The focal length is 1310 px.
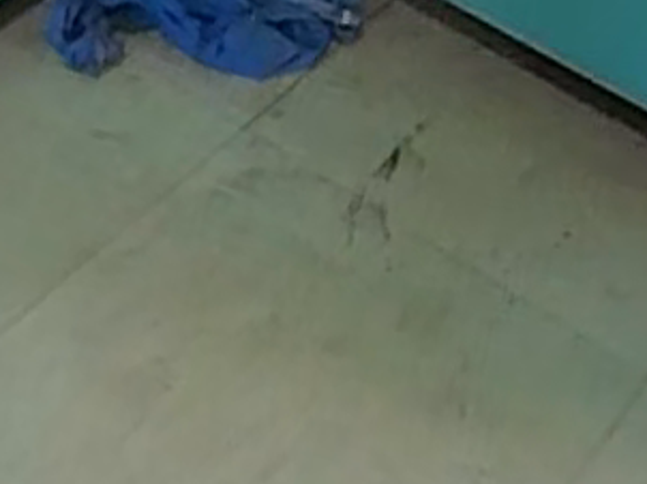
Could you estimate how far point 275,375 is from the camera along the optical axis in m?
1.497

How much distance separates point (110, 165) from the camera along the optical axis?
68.90 inches

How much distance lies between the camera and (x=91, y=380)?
1.477 meters

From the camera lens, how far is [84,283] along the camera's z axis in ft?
5.117

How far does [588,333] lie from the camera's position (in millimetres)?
1567

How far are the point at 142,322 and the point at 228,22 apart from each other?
49.7 centimetres

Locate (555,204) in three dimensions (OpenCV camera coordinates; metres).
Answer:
(0.300, -0.048, 1.707)

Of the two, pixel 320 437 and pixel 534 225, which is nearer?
pixel 320 437

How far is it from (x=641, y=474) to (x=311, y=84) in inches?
27.02

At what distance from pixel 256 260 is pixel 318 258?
77 mm

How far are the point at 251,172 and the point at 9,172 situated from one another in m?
0.320

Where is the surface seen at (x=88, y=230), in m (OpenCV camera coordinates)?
(-0.295, -0.015, 1.640)

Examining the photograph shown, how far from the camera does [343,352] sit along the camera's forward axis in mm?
1522

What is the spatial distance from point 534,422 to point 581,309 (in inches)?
6.75

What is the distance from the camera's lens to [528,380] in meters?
1.512

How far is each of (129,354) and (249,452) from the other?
0.189 metres

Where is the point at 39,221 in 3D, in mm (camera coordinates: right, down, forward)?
(-362, -26, 1663)

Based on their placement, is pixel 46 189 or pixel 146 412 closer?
pixel 146 412

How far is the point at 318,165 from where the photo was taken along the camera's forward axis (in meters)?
1.716

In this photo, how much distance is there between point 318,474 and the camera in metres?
1.417
